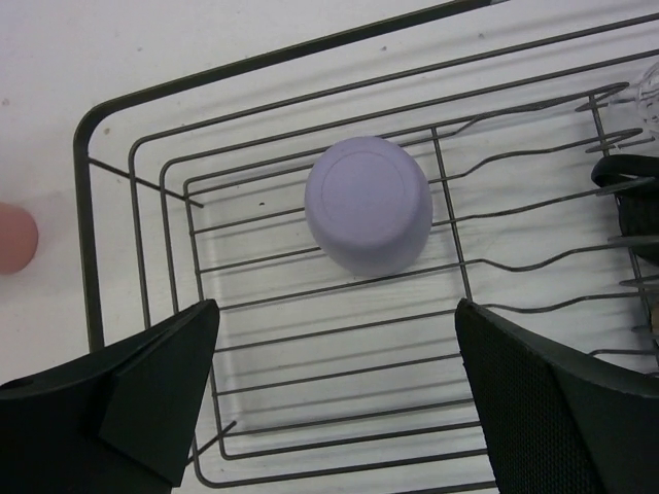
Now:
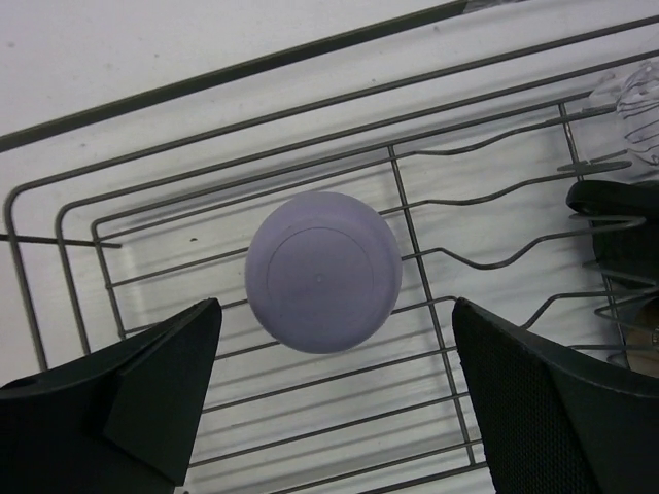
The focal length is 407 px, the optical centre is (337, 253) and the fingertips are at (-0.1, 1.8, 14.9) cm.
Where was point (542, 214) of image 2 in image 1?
[573, 197]
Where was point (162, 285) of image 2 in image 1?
[232, 240]
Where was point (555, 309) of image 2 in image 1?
[584, 287]
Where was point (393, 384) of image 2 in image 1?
[424, 342]
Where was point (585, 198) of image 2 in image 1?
[609, 171]
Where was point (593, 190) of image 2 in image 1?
[618, 164]
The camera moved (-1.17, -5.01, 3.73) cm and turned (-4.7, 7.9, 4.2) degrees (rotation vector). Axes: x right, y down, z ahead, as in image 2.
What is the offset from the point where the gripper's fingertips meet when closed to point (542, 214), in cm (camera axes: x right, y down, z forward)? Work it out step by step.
In image 1: (573, 197)
Lens distortion: small
Without the rotation = (573, 197) rotated by (4.7, -7.9, -4.2) degrees = (501, 153)
Parallax in y = 153 - 214 = -61 px
Pixels from centre = 153 - 253 = -100 px
Depth = (focal length * move down - pixels from centre * move ahead) / parallax = (407 * (-5.01) - (-100) * 3.73) / (-61) = (-2039.07 - (-373)) / (-61) = -1666.07 / (-61) = 27.3 cm
Right of the camera = (x - centre x) * depth / focal length = (542 - 337) * 27.3 / 407 = 13.8 cm
Down from the camera = (y - centre y) * depth / focal length = (214 - 253) * 27.3 / 407 = -2.6 cm
From the fingertips = (right, down, depth) - fingertips = (13.8, -2.6, 27.3) - (-0.1, 1.8, 14.9) = (13.9, -4.4, 12.4) cm
If I closed now, would that point be between the fingertips? no
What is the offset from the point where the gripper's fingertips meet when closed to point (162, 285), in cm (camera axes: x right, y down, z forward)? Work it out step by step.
In image 1: (232, 240)
Lens distortion: small
Without the rotation = (232, 240) rotated by (4.7, -7.9, -4.2) degrees = (167, 215)
Parallax in y = 215 - 285 = -70 px
Pixels from centre = 215 - 253 = -38 px
Depth = (focal length * move down - pixels from centre * move ahead) / parallax = (407 * (-5.01) - (-38) * 3.73) / (-70) = (-2039.07 - (-141.74)) / (-70) = -1897.33 / (-70) = 27.1 cm
Right of the camera: about -11.8 cm
Down from the camera: about 2.2 cm
From the fingertips = (right, down, depth) - fingertips = (-11.8, 2.2, 27.1) - (-0.1, 1.8, 14.9) = (-11.7, 0.4, 12.2) cm
If I closed now, would that point be between the fingertips? no
